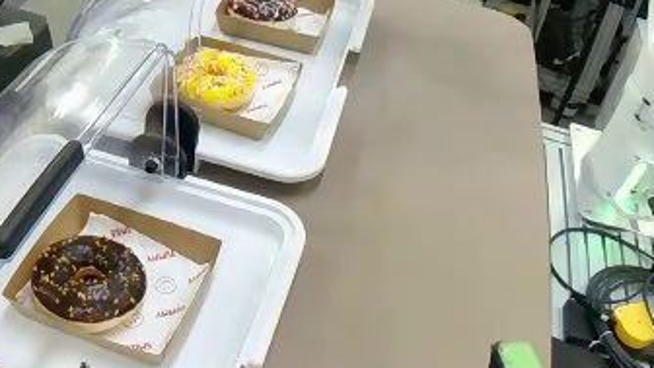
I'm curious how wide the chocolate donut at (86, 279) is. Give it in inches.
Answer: 3.7 inches
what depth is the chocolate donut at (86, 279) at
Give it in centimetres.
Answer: 55.0 centimetres
